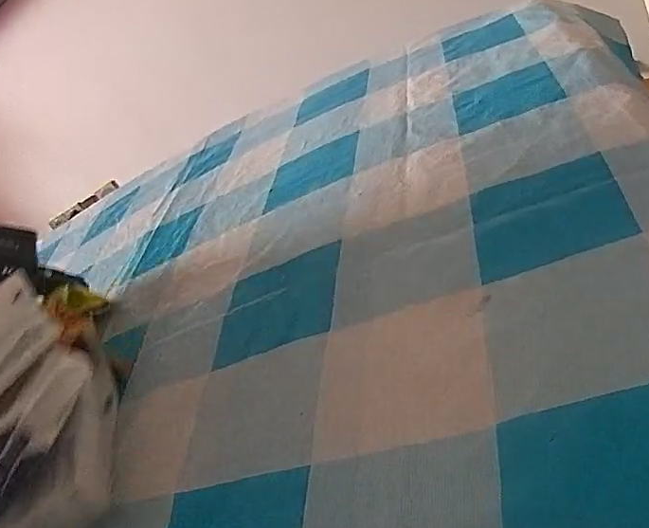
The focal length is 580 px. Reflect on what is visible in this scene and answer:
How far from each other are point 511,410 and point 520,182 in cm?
10.7

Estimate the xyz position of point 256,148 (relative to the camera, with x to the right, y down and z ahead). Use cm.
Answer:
(-4.8, -8.3, 41.1)

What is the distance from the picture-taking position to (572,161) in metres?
0.212

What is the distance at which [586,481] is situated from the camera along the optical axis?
4.59 inches

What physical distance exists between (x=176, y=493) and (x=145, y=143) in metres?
1.584

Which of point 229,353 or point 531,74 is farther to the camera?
point 531,74

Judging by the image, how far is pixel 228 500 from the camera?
0.559 ft

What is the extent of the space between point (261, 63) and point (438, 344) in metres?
1.390

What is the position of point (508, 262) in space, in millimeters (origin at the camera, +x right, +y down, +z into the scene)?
(60, -2, 187)

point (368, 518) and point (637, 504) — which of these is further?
point (368, 518)

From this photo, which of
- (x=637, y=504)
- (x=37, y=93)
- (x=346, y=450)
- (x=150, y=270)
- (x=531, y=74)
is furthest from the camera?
(x=37, y=93)

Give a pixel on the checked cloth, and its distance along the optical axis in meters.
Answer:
(447, 324), 0.179 meters

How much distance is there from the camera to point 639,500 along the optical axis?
4.18 inches

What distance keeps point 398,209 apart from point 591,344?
0.118 metres

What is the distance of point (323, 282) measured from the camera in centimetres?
23.4

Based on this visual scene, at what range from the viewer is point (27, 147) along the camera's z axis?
168.4cm

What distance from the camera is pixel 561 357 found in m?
0.147

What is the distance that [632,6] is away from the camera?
1.157 meters
